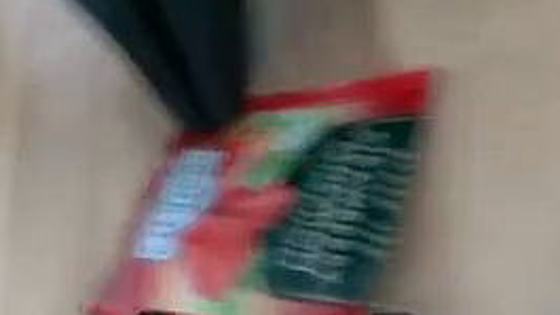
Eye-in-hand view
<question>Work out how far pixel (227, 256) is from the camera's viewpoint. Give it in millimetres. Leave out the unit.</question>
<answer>152</answer>
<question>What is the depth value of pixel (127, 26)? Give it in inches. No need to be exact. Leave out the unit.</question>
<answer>6</answer>
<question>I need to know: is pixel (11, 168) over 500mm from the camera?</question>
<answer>No</answer>
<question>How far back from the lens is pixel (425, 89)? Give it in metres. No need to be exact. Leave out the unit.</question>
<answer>0.15</answer>
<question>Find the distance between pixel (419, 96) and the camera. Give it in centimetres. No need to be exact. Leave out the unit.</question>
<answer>15</answer>
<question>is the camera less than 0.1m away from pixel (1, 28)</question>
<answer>No</answer>
